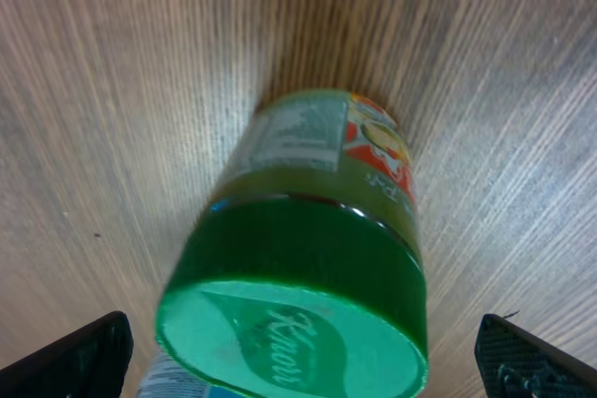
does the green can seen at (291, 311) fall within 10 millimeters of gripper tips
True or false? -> false
